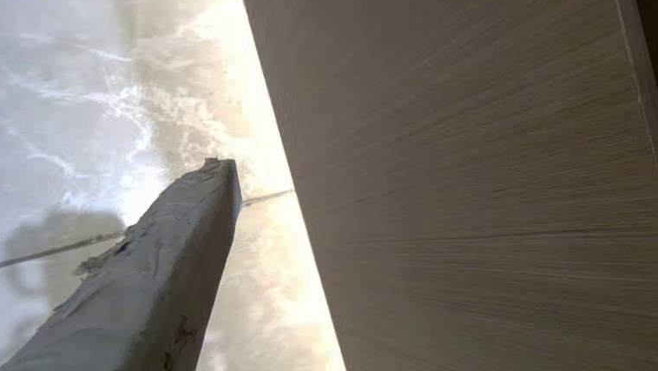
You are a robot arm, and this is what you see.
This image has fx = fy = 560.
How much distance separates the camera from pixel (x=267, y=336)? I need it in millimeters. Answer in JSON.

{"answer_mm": 502}

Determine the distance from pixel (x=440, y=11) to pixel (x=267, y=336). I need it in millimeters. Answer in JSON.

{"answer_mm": 397}

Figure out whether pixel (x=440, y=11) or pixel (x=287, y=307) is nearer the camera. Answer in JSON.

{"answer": "pixel (x=440, y=11)"}

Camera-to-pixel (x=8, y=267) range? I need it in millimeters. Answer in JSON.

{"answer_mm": 467}

